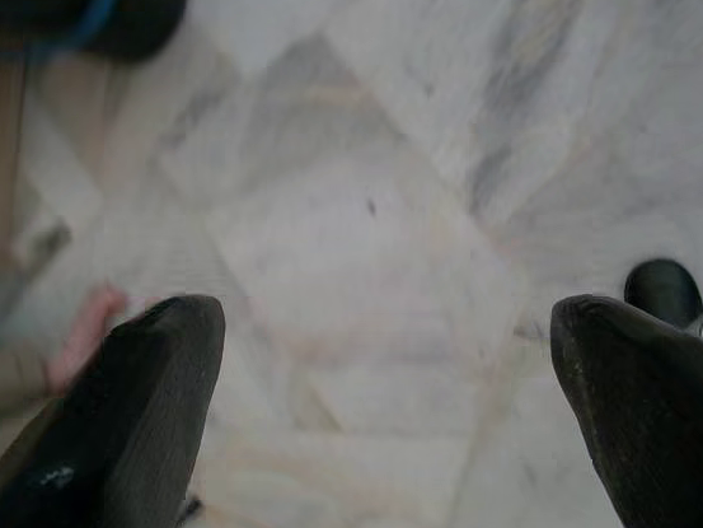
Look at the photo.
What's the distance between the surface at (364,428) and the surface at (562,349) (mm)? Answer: Looks like 657 millimeters.
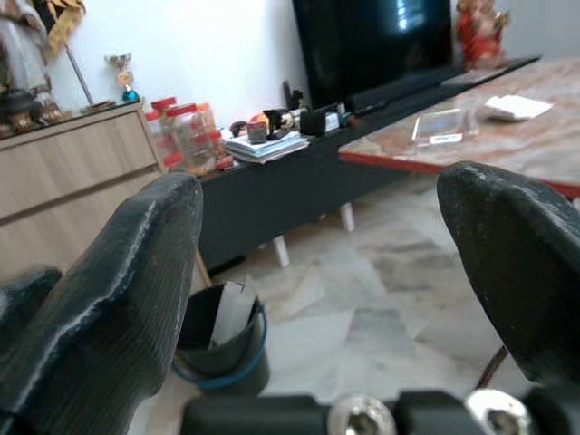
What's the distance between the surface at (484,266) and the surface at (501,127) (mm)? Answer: Looks like 632 millimeters.
